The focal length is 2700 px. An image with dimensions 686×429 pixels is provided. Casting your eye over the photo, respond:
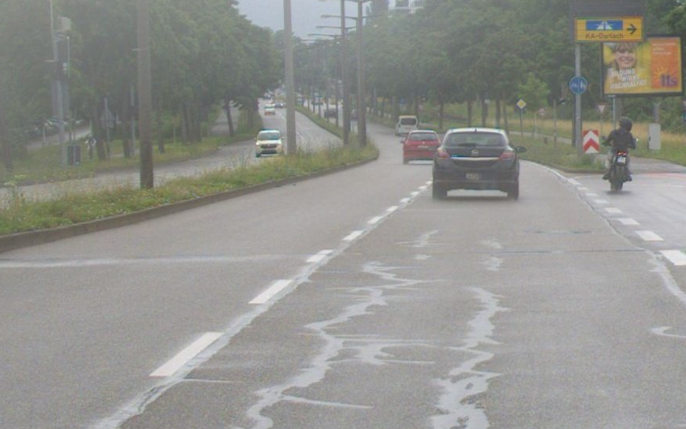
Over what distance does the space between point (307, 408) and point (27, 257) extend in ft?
45.4

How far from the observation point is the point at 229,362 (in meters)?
16.3

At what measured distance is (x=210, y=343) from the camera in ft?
57.4

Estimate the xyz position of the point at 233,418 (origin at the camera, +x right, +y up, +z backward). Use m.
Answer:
(-0.54, -1.00, -13.40)

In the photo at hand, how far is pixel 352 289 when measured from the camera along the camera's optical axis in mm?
22754

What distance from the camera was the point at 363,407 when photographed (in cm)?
1401

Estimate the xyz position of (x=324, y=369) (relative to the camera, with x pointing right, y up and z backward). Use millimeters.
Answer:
(-106, -891, -15691)

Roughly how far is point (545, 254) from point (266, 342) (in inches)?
414

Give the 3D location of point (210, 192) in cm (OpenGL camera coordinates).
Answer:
(-230, 39, -4732)

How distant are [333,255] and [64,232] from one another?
5037 mm

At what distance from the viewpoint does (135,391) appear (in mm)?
14594

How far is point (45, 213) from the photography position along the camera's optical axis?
104 feet

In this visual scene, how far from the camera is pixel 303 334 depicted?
18.3m

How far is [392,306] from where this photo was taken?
20.9 metres

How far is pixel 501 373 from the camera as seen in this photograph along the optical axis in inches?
623
